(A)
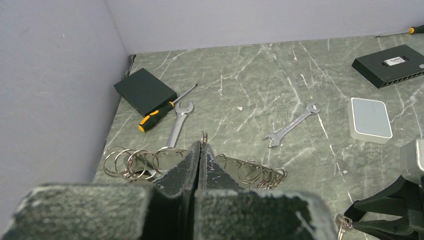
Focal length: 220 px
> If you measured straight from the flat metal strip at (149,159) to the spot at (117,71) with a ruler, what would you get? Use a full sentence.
The vector from the flat metal strip at (149,159) to the spot at (117,71) has a length of 0.335 m.
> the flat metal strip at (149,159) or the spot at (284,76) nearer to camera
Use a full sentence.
Of the flat metal strip at (149,159) and the spot at (284,76), nearest the camera position is the flat metal strip at (149,159).
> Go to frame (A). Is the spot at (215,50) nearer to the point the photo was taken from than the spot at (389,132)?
no
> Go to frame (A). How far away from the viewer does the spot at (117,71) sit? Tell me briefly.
The spot at (117,71) is at a depth of 0.648 m.
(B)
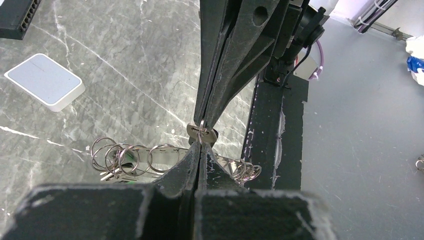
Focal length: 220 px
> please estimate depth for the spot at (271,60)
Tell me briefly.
The spot at (271,60) sits 0.518 m from the camera.
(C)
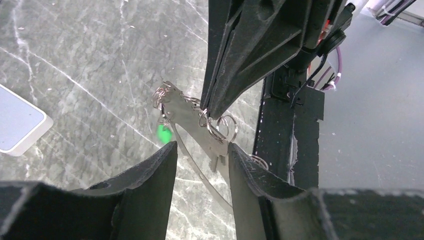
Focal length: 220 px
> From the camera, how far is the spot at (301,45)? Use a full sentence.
Relative to the camera, the spot at (301,45) sits at a depth of 0.145 m.
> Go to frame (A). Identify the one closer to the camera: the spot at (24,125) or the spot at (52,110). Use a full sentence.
Comparing how far the spot at (24,125) and the spot at (52,110) are from the camera, the nearer is the spot at (24,125).
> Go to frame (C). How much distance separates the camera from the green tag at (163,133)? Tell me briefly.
The depth of the green tag at (163,133) is 0.345 m.
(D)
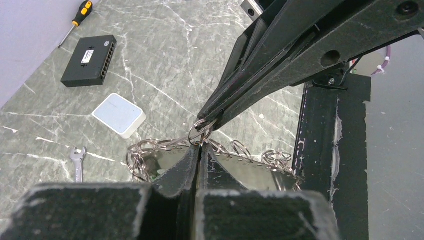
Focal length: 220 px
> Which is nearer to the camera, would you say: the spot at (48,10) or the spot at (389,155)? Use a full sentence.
Of the spot at (48,10) and the spot at (389,155), the shallower in depth is the spot at (389,155).
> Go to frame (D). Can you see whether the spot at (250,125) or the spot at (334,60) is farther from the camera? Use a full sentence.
Looking at the spot at (250,125) and the spot at (334,60), the one further back is the spot at (250,125).
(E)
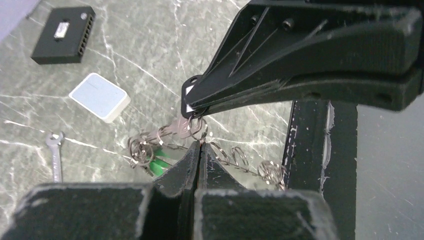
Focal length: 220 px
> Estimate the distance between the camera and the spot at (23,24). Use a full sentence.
From the viewpoint of this photo, the spot at (23,24) is 0.549 m away.
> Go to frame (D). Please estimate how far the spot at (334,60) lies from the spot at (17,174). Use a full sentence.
As the crow flies, the spot at (334,60) to the spot at (17,174) is 0.589 m.
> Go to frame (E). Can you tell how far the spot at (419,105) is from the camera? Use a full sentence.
The distance between the lens and the spot at (419,105) is 0.402 m.
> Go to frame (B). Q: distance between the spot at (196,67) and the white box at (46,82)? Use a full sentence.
Measured point to point, the spot at (196,67) and the white box at (46,82) are 0.277 m apart.
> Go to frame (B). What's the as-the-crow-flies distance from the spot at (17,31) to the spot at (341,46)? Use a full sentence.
Measured point to point, the spot at (17,31) and the spot at (341,46) are 0.775 m apart.
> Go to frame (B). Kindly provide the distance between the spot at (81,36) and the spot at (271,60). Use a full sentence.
The vector from the spot at (81,36) to the spot at (271,60) has a length of 0.426 m.
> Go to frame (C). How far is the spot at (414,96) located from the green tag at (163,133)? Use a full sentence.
Measured in 3D, the distance from the spot at (414,96) to the green tag at (163,133) is 0.561 m.
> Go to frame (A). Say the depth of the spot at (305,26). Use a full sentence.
The distance between the lens and the spot at (305,26) is 0.656 m.
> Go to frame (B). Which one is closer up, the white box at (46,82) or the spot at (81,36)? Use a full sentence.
Between the white box at (46,82) and the spot at (81,36), the one more in the foreground is the white box at (46,82).
